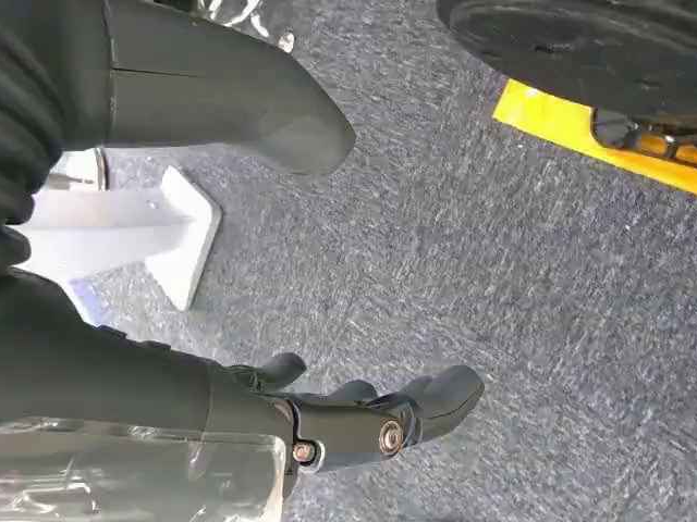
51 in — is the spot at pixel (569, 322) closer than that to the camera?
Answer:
Yes.
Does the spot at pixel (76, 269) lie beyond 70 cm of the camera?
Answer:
Yes.
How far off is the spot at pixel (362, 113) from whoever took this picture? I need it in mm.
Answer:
The z-distance from the camera to the spot at pixel (362, 113) is 916 mm.
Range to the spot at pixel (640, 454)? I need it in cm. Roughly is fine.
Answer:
Relative to the camera, the spot at pixel (640, 454) sits at a depth of 63 cm.
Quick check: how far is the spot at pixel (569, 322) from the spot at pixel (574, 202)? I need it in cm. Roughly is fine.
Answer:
The direct distance between the spot at pixel (569, 322) and the spot at pixel (574, 202) works out to 17 cm.
